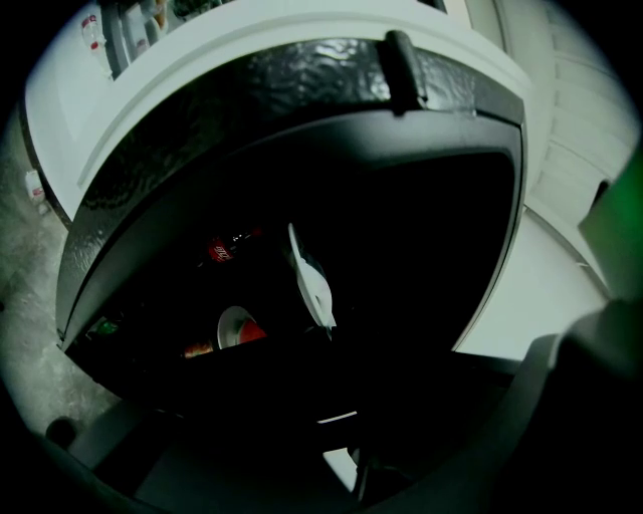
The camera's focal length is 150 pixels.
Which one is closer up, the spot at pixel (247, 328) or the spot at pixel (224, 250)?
The spot at pixel (224, 250).

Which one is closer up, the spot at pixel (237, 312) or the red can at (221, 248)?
The red can at (221, 248).

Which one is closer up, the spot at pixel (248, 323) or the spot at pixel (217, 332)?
The spot at pixel (217, 332).

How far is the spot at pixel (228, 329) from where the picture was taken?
9.6 inches.

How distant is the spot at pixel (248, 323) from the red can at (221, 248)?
6.7 inches.

